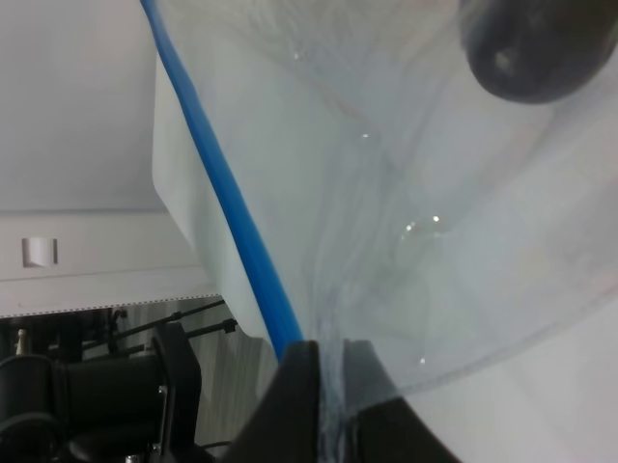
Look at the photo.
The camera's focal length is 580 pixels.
Estimate the distance from the camera to pixel (x=28, y=173).
Answer:
34.5 inches
Depth to pixel (x=446, y=159), please.
Answer:
12.2 inches
Camera-to-pixel (x=27, y=144) range?
Answer:
32.7 inches
camera to pixel (x=481, y=102) longer than camera to pixel (x=532, y=75)?
Answer:
yes
Order pixel (x=176, y=286) and pixel (x=432, y=166) by distance to the camera: which is closest?
Answer:
pixel (x=432, y=166)
Please compute the straight-line distance between pixel (x=446, y=159) and pixel (x=532, y=75).
Answer:
2.7 inches
